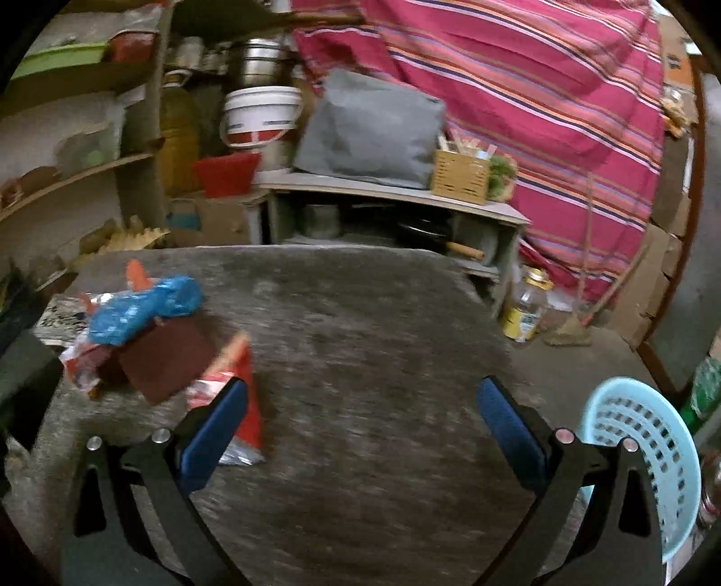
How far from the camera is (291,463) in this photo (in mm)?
162

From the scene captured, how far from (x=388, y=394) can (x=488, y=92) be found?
3.650 ft

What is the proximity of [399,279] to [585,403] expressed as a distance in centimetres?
99.9

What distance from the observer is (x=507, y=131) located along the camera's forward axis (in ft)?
2.724

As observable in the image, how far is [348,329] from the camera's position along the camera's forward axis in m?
0.290

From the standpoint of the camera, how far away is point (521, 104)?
2.489 feet

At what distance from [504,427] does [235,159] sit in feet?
2.793

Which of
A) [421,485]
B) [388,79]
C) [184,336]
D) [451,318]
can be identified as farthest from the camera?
[388,79]

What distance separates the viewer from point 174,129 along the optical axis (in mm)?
637

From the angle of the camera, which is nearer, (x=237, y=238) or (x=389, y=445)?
(x=389, y=445)

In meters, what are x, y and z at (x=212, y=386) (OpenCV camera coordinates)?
(-0.112, 0.068, 0.180)

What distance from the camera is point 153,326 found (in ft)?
0.632

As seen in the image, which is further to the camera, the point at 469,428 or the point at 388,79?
the point at 388,79

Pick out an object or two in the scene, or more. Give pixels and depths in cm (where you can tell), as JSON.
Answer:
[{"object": "pale blue perforated plastic basket", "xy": [649, 450]}, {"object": "blue plastic bag", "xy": [144, 309], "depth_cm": 18.2}, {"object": "red crinkled snack wrapper", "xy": [250, 414]}, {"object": "grey shaggy tabletop", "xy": [360, 324], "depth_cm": 29.9}]

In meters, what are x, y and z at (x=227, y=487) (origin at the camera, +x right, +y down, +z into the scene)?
(-0.090, 0.128, 0.137)

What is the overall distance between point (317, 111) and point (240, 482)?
38.54 inches

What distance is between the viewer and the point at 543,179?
908 millimetres

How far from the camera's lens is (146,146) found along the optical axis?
1.781 feet
